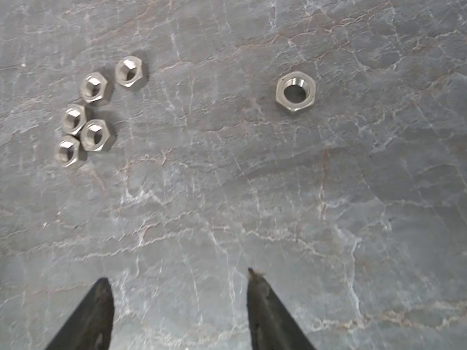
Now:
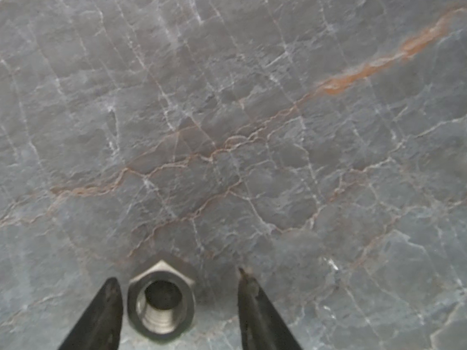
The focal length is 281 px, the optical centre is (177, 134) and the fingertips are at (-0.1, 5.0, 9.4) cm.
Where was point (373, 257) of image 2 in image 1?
[438, 88]
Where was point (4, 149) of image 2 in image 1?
[213, 25]
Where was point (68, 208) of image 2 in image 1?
[243, 54]
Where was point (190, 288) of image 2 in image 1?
[311, 94]
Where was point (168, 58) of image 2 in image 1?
out of view
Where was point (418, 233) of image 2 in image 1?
out of view
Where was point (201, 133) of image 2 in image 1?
[325, 17]
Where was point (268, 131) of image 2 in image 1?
[369, 15]
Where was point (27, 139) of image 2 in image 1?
[225, 21]
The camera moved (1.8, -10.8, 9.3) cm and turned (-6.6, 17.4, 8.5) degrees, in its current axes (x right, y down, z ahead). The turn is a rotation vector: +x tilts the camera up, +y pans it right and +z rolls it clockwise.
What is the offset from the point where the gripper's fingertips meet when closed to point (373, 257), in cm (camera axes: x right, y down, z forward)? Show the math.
Match in image 1: (438, 88)
Lens distortion: small
Without the rotation = (438, 88) rotated by (6.6, -17.4, -8.5) degrees = (306, 39)
Shift in y = 39 − 257 = -218 px
Pixels from centre = 39 − 134 = -95 px
Depth = (focal length × move down − pixels from centre × move ahead) ÷ shift = (281 × (-10.8) − (-95) × 9.3) ÷ (-218) = (-3034.8 − (-883.5)) ÷ (-218) = -2151.3 ÷ (-218) = 9.9 cm
Right of the camera ≈ 6.9 cm
Down from the camera ≈ 4.1 cm
From the fingertips = (right, down, depth) − fingertips = (6.9, 4.1, 9.9) − (-0.1, 5.0, 9.4) = (7.0, -0.9, 0.5) cm
If I closed now, would that point be between the fingertips? no
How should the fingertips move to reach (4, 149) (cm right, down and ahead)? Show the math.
Match in image 1: (213, 25)
Lens distortion: small, but non-square pixels can throw off triangulation
Depth by eye ≈ 11.3 cm
Right of the camera = (x − centre x) × depth ÷ focal length = (4 − 177) × 11.3 ÷ 281 = -7.0 cm
Down from the camera = (y − centre y) × depth ÷ focal length = (149 − 134) × 11.3 ÷ 281 = 0.6 cm
From the fingertips = (right, down, depth) − fingertips = (-7.0, 0.6, 11.3) − (-0.1, 5.0, 9.4) = (-6.9, -4.4, 1.9) cm
If I closed now, would that point be between the fingertips? no
